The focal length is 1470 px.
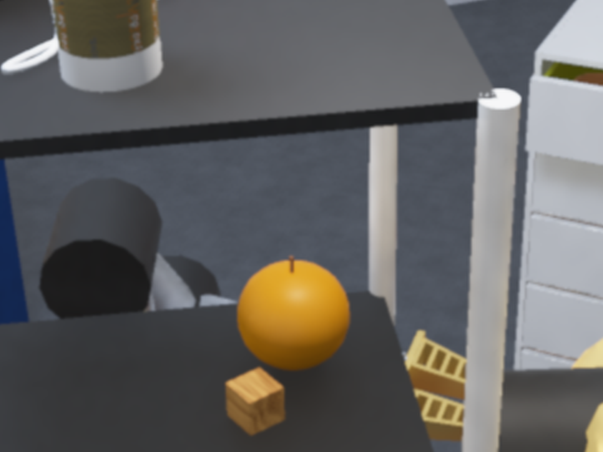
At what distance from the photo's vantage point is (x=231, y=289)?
2.909 metres

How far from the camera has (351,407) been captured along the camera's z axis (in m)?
0.855

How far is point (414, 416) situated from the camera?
33.37 inches

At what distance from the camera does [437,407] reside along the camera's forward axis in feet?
3.597

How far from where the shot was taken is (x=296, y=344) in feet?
2.801

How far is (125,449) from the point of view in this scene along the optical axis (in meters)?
0.827

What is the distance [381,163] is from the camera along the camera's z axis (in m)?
0.903

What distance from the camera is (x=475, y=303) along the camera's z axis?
645 mm
